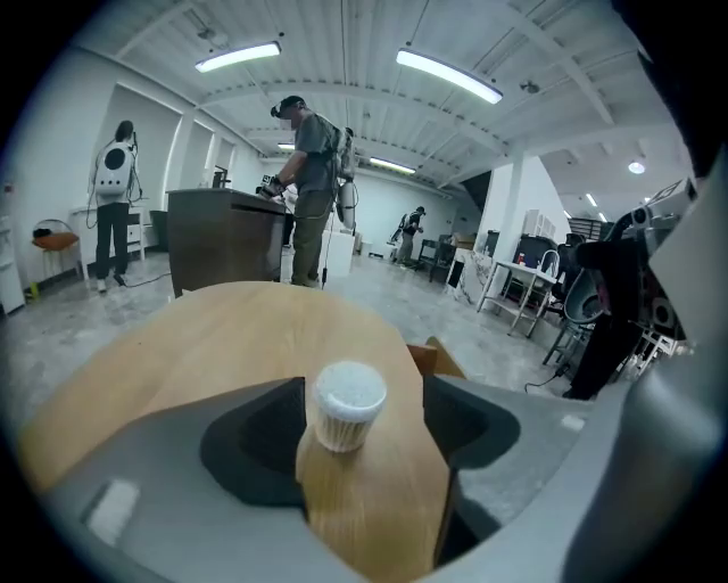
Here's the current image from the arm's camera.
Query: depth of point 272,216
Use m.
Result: 1.092
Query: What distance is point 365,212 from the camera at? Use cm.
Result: 473.1
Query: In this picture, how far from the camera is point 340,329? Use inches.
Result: 12.7
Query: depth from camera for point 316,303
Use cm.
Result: 40.5
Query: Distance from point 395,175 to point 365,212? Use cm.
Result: 141.9
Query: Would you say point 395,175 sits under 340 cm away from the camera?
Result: no
